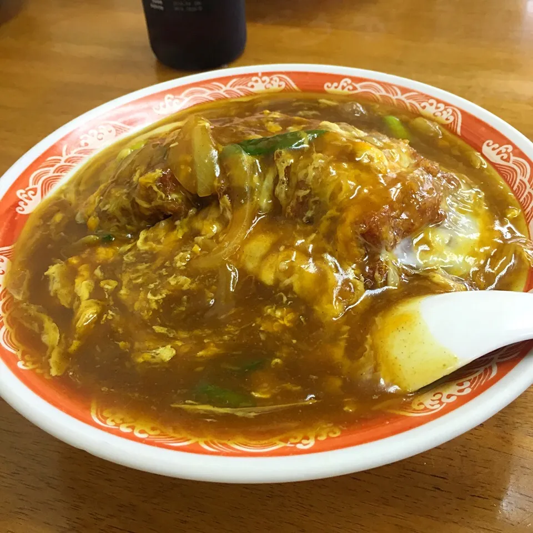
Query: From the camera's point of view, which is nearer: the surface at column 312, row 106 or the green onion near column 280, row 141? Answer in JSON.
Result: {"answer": "green onion near column 280, row 141"}
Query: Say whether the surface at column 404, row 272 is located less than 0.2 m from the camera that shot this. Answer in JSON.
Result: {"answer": false}
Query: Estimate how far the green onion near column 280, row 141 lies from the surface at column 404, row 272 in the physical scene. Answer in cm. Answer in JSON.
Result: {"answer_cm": 8.9}
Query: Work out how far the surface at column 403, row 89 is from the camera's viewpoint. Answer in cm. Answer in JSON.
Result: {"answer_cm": 47.7}
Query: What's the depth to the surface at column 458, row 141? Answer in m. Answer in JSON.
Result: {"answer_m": 0.440}
